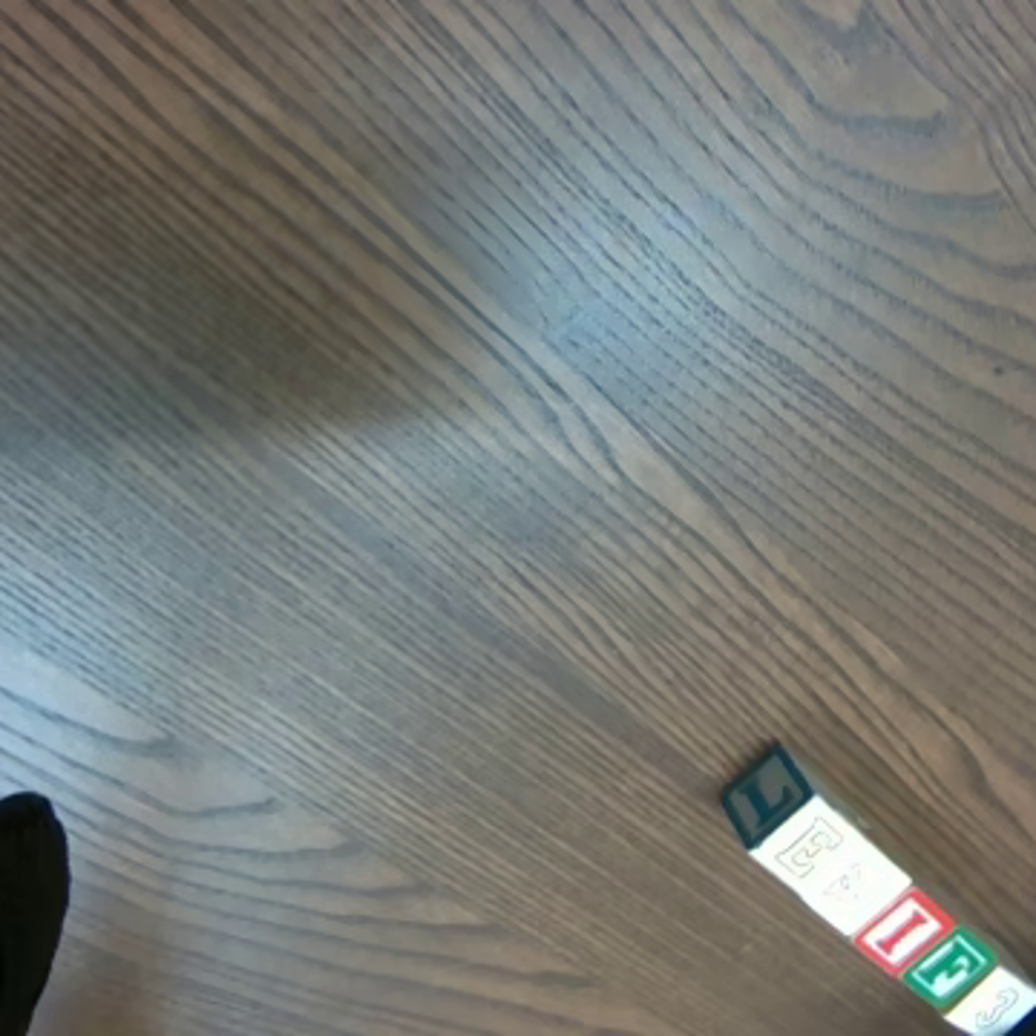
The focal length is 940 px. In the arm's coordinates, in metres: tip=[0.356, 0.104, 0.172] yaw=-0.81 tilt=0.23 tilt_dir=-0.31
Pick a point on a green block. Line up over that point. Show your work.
Green block: at (945, 977)
Spot straight below the gripper: (410, 425)
Gap right in the image ~ 0.185 m
Gap up in the image ~ -0.208 m
Image right, in the arm's axes = (cos(yaw), sin(yaw)) = (cos(-0.81), sin(-0.81)) = (0.689, -0.724)
Image up, in the arm's axes = (-sin(yaw), cos(yaw)) = (0.724, 0.689)
Move = gap right * image right + gap up * image up = 0.185 * (0.689, -0.724) + (-0.208) * (0.724, 0.689) = (-0.023, -0.277) m
Goal = tip + move = (0.356, 0.104) + (-0.023, -0.277) = (0.333, -0.173) m
Distance to move = sqrt((-0.023)**2 + (-0.277)**2) = 0.278 m
Lined up already (within 0.02 m)? 0.278 >= 0.02, so no
